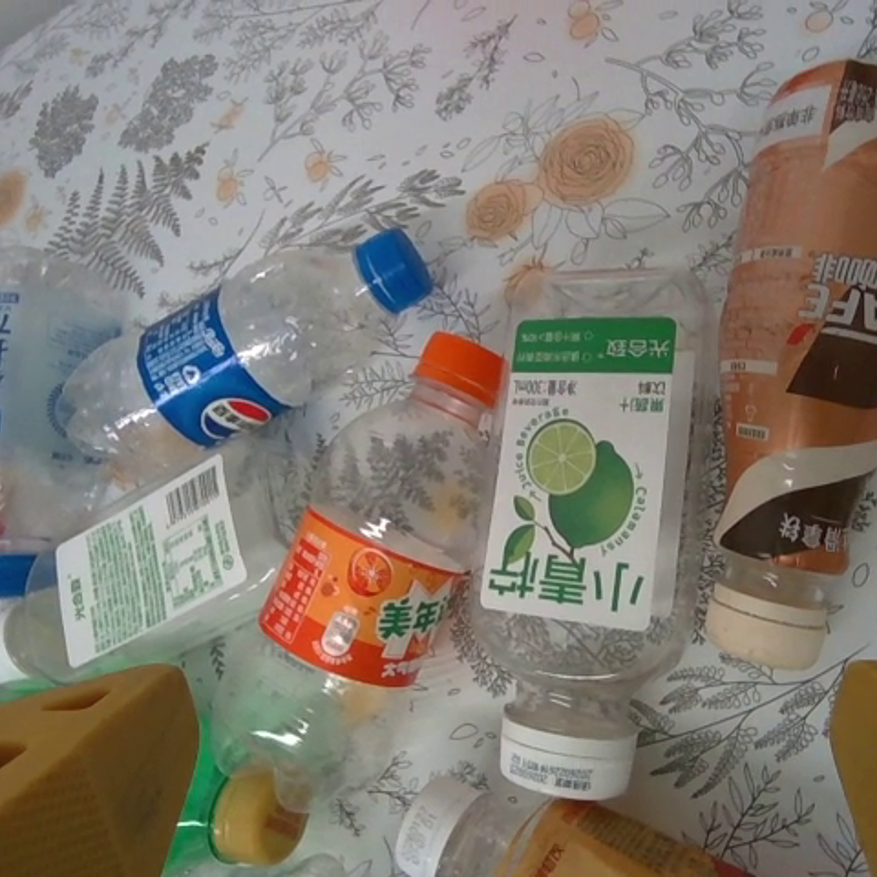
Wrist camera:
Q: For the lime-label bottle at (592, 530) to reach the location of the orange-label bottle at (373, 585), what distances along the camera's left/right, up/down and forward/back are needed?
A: left by 6.6cm, down by 1.8cm and forward by 1.0cm
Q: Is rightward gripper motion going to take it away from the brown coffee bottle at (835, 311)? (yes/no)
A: no
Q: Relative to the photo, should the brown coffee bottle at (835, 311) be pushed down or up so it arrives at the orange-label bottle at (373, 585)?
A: down
